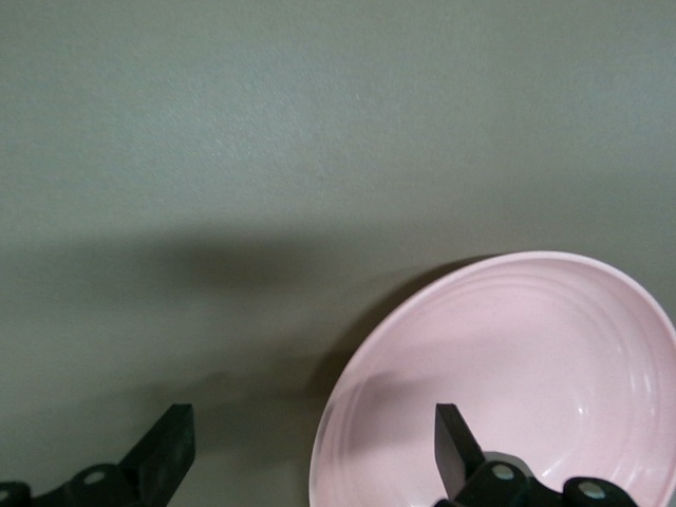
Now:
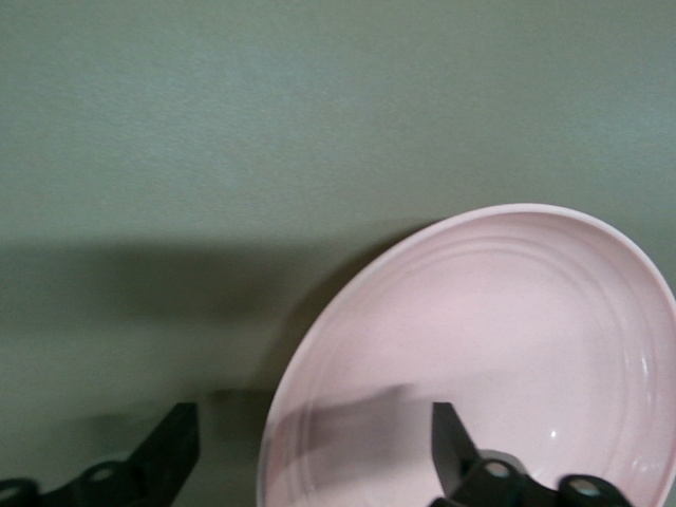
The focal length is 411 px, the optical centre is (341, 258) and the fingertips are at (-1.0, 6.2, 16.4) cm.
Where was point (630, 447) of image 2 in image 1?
[635, 453]
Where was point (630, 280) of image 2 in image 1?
[635, 313]
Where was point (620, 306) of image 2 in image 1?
[626, 335]
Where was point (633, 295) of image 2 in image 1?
[637, 325]
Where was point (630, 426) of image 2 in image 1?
[634, 435]
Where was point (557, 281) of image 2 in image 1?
[569, 312]
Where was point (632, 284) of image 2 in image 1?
[637, 317]
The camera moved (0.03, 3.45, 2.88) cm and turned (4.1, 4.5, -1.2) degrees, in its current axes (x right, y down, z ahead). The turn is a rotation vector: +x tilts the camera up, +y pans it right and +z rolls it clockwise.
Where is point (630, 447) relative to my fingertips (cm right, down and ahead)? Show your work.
Match in image 1: (635, 453)
Lens distortion: small
Corrected for the turn = (635, 453) rotated by (-4.1, -4.5, 1.2) degrees = (594, 485)
Disparity in y = 485 - 447 = 38 px
Pixels from centre = 485 - 258 = 227 px
Depth = (focal length * move down - pixels from centre * move ahead) / disparity = (411 * 3.45 - 227 * 2.88) / 38 = (1417.95 - 653.76) / 38 = 764.19 / 38 = 20.1 cm
Right of the camera: about 14.3 cm
Down from the camera: about 9.4 cm
From the fingertips = (right, down, depth) - fingertips = (14.3, 9.4, 20.1) - (-1.0, 6.2, 16.4) = (15.3, 3.2, 3.7) cm
Between the fingers? no
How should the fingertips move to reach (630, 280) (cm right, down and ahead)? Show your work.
Match in image 1: (635, 313)
Lens distortion: small
Corrected for the turn = (635, 313) rotated by (-4.1, -4.5, 1.2) degrees = (590, 345)
Disparity in y = 345 - 280 = 65 px
Pixels from centre = 345 - 258 = 87 px
Depth = (focal length * move down - pixels from centre * move ahead) / disparity = (411 * 3.45 - 87 * 2.88) / 65 = (1417.95 - 250.56) / 65 = 1167.39 / 65 = 18.0 cm
Right of the camera = (x - centre x) * depth / focal length = (630 - 341) * 18.0 / 411 = 12.7 cm
Down from the camera = (y - centre y) * depth / focal length = (280 - 258) * 18.0 / 411 = 1.0 cm
From the fingertips = (right, down, depth) - fingertips = (12.7, 1.0, 18.0) - (-1.0, 6.2, 16.4) = (13.7, -5.2, 1.6) cm
Between the fingers? no
